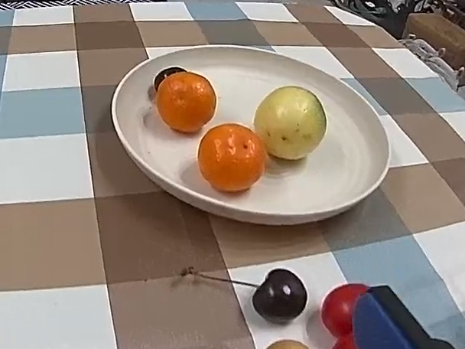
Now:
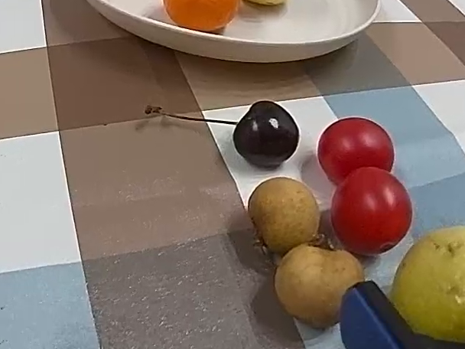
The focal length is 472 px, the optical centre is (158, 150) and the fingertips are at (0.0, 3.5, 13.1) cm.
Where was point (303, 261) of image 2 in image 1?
out of view
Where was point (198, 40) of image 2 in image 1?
[228, 208]
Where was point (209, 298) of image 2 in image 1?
out of view
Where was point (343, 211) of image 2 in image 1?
out of view
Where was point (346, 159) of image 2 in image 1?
[344, 321]
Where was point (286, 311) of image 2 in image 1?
out of view
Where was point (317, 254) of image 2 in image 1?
out of view
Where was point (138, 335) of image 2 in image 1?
out of view
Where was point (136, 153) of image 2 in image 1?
[171, 308]
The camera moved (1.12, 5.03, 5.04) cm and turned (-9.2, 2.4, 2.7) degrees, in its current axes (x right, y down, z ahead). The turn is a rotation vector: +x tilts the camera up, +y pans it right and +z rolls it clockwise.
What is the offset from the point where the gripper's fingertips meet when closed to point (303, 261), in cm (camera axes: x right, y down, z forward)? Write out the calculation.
In image 1: out of view, so can't triangulate
Estimated depth ≈ 17.5 cm
Right of the camera ≈ 5.7 cm
Down from the camera ≈ 4.4 cm
Offset = (right, down, depth) - fingertips = (5.7, 4.4, 17.5) - (0.0, 3.5, 13.1) = (5.7, 0.9, 4.4) cm
Between the fingers? no
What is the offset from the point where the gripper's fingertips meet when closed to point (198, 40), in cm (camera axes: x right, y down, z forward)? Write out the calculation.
In image 1: (228, 208)
Lens distortion: small
With the camera's turn undone = (228, 208) rotated by (9.2, -2.4, -2.7) degrees = (208, 129)
Shift in y = 129 - 40 = 89 px
Pixels from centre = 129 - 150 = -21 px
Depth = (focal length · move down - pixels from centre · move ahead) / shift = (472 · 5.03 - (-21) · 5.04) / 89 = (2374.16 - (-105.84)) / 89 = 2480 / 89 = 27.9 cm
Right of the camera = (x - centre x) · depth / focal length = (198 - 158) · 27.9 / 472 = 2.4 cm
Down from the camera = (y - centre y) · depth / focal length = (40 - 150) · 27.9 / 472 = -6.5 cm
Offset = (right, down, depth) - fingertips = (2.4, -6.5, 27.9) - (0.0, 3.5, 13.1) = (2.4, -10.0, 14.8) cm
Between the fingers? no
